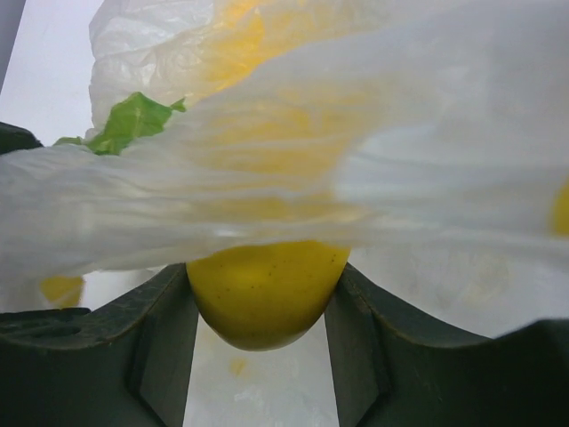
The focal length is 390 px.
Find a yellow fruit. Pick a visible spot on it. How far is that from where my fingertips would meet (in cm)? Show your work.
Where the fingertips would meet: at (261, 260), depth ≈ 14.9 cm
Yellow fruit: at (262, 286), depth ≈ 10.0 cm
Ahead = object depth − fingertip depth = 10.0 − 14.9 = -4.9 cm
Right of the fingertips ≈ 0.1 cm
Down from the fingertips ≈ 0.1 cm
Total distance = √(ahead² + right² + down²) = √((-4.9)² + 0.1² + 0.1²) = 4.9 cm
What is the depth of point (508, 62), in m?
0.19
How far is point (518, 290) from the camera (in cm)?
19.6
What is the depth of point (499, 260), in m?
0.20
